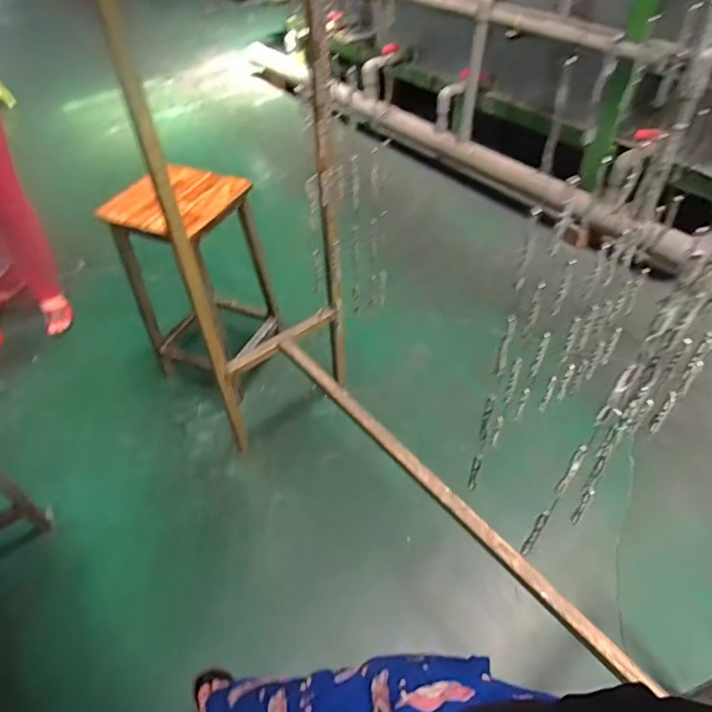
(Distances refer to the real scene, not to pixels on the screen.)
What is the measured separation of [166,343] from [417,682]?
139.2 centimetres

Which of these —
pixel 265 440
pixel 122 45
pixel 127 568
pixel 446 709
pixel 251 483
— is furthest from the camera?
pixel 265 440

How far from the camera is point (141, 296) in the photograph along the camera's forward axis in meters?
1.55

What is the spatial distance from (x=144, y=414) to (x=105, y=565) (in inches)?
20.96

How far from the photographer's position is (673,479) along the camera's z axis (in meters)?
1.43

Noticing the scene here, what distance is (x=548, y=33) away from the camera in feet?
6.61

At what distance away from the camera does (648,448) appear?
1465 mm

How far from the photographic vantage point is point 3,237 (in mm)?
1756

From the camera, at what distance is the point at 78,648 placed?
112.3cm

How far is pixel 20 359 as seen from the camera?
1.90 m

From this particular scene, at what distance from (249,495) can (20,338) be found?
1.17 metres

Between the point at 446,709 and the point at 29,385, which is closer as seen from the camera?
the point at 446,709

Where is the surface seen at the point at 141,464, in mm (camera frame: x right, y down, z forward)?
(-553, 281, 1357)

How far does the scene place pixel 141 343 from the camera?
1.81 meters

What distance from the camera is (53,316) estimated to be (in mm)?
1968

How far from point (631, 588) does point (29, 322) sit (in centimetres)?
211.5

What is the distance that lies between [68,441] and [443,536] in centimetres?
113.2

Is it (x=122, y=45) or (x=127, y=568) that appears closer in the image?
(x=122, y=45)

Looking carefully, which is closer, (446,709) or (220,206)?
(446,709)

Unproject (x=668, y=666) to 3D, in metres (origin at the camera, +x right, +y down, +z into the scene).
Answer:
(0.681, 0.675, 1.148)

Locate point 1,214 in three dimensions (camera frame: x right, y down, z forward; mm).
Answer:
(-1161, -465, 1727)

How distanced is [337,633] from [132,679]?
0.46 meters

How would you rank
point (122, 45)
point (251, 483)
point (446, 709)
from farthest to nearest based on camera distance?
point (251, 483) > point (122, 45) > point (446, 709)
